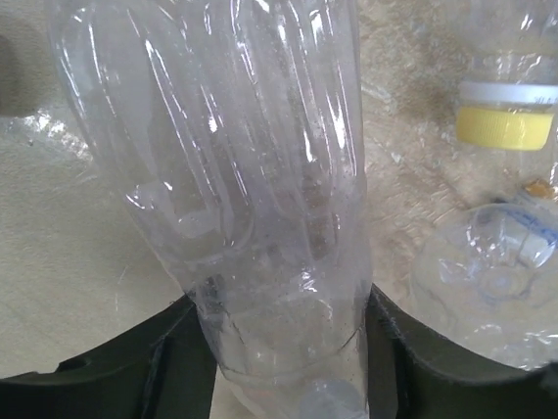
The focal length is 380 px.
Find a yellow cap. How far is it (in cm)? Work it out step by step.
Location: (483, 127)
Opposite edges: (502, 148), (505, 111)
Apparent size = √((505 - 502)² + (148 - 111)²) = 37 px
Actual size ≈ 1.2 cm
Distance from the camera = focal length · actual size / apparent size = 380 · 1.2 / 37 = 12.3 cm
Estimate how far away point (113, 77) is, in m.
0.12
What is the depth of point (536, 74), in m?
0.12
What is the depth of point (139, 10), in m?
0.12
